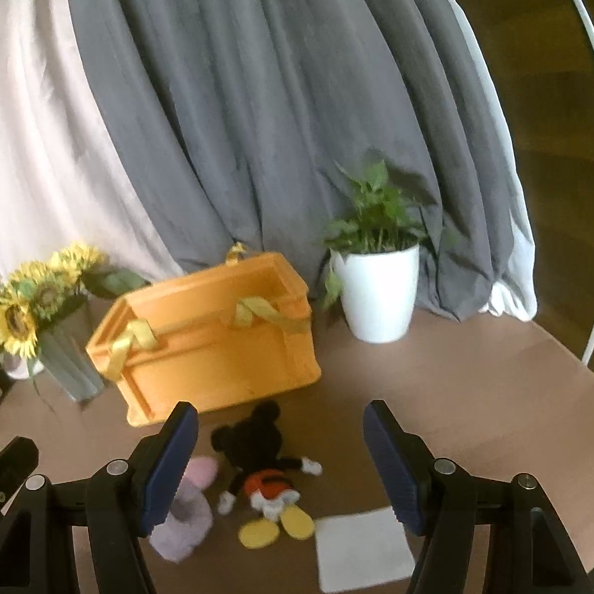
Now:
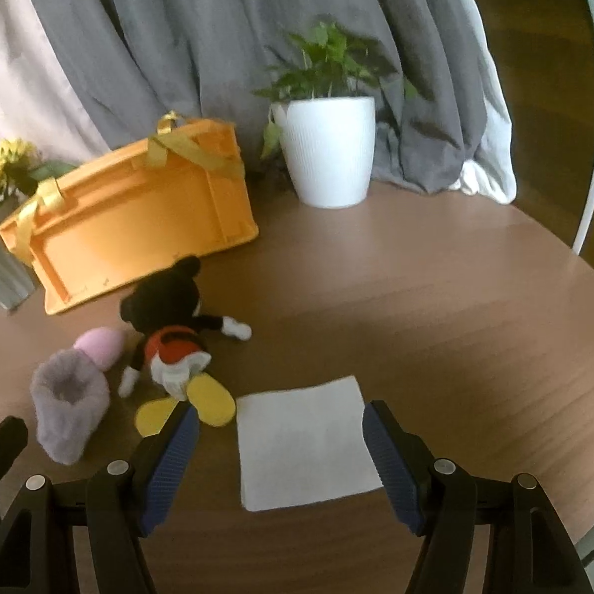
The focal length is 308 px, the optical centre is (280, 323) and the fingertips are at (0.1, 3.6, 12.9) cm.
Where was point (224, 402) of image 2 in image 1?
[306, 523]
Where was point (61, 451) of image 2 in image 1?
[176, 554]
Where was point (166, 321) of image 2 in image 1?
[260, 462]
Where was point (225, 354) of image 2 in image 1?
[303, 485]
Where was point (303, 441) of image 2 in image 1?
[365, 550]
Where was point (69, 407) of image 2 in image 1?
[182, 524]
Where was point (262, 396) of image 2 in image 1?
[334, 519]
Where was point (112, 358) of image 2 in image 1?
[209, 481]
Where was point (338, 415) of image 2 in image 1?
[389, 532]
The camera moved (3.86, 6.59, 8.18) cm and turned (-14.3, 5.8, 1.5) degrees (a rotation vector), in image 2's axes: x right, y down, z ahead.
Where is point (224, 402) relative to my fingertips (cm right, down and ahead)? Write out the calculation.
Match in image 1: (306, 523)
Lens distortion: too large to triangulate
Depth by eye: about 18.5 cm
Right of the camera: about -3.5 cm
Down from the camera: about 4.9 cm
From the fingertips = (right, down, depth) - fingertips = (-3.5, 4.9, 18.5) - (0.1, 3.6, 12.9) = (-3.6, 1.3, 5.6) cm
Between the fingers? no
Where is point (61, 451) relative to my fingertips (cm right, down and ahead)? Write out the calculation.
Match in image 1: (176, 554)
Lens distortion: too large to triangulate
Depth by eye: about 15.6 cm
Right of the camera: about -14.8 cm
Down from the camera: about 8.7 cm
From the fingertips = (right, down, depth) - fingertips = (-14.8, 8.7, 15.6) - (0.1, 3.6, 12.9) = (-14.9, 5.1, 2.7) cm
Between the fingers? no
